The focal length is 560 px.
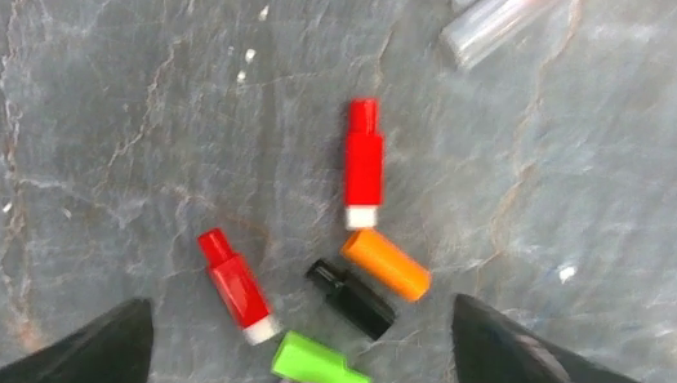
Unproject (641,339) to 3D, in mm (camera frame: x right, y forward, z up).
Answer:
(110, 205, -54)

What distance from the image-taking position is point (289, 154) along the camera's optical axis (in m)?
0.19

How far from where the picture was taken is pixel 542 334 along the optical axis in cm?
20.4

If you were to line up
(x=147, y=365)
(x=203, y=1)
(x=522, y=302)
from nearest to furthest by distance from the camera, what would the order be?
(x=147, y=365), (x=203, y=1), (x=522, y=302)

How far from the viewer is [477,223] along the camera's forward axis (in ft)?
0.64

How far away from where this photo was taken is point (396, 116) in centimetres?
18.7

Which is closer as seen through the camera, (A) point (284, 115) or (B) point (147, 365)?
(B) point (147, 365)

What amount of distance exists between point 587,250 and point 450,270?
48mm

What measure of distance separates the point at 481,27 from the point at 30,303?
7.23 inches

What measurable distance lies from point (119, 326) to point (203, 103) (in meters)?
0.09

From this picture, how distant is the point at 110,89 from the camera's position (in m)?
0.18

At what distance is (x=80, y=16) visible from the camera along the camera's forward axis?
179 millimetres

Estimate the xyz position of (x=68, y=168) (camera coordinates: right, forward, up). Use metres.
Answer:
(-0.093, 0.189, 0.008)

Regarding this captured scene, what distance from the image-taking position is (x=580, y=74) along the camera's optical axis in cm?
18.6

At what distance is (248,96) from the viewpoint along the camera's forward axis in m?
0.18

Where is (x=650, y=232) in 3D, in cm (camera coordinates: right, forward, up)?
(10.7, 19.7, -1.5)

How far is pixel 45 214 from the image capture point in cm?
19.2

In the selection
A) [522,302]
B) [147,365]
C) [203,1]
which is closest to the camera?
[147,365]

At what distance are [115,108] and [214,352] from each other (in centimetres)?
9.4

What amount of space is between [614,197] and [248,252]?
12.7 centimetres

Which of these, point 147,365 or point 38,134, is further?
point 38,134

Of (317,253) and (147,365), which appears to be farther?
(317,253)

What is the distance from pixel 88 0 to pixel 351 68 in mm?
87
